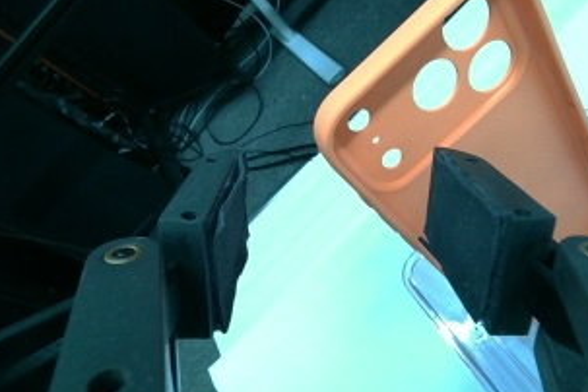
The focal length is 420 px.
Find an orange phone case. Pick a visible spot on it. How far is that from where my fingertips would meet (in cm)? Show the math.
Where the fingertips would meet: pixel (350, 206), depth: about 11.2 cm
Orange phone case: pixel (517, 123), depth: about 14.3 cm
Ahead = object depth - fingertip depth = 14.3 - 11.2 = 3.1 cm
Right of the fingertips: about 6.0 cm
Down from the fingertips: about -2.7 cm
Distance = sqrt(ahead^2 + right^2 + down^2) = sqrt(3.1^2 + 6.0^2 + (-2.7)^2) = 7.3 cm
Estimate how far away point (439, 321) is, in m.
0.218
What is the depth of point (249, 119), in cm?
154.5
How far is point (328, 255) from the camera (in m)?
0.283
